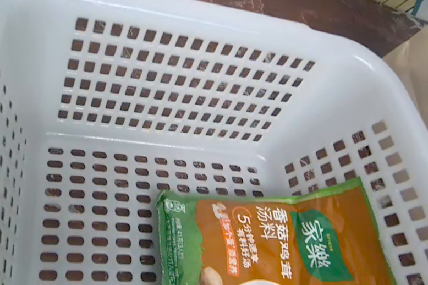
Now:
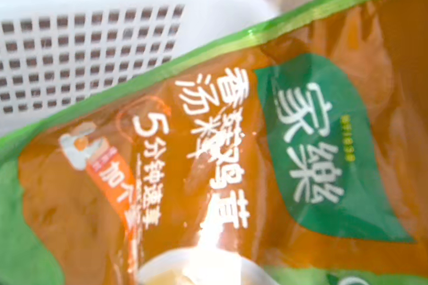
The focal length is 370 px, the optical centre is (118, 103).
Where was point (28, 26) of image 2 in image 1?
[182, 43]
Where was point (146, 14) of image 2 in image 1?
[281, 61]
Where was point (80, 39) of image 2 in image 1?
[216, 68]
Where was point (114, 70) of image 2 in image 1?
[228, 108]
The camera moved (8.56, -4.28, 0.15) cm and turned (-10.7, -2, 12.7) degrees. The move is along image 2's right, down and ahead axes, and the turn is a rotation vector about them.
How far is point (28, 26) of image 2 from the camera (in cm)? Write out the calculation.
In image 1: (182, 43)
Lens distortion: small, but non-square pixels can throw off triangulation
Depth ≈ 21.7 cm
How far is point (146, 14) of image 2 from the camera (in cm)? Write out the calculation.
In image 1: (281, 61)
Lens distortion: small, but non-square pixels can throw off triangulation
Depth ≈ 22.9 cm
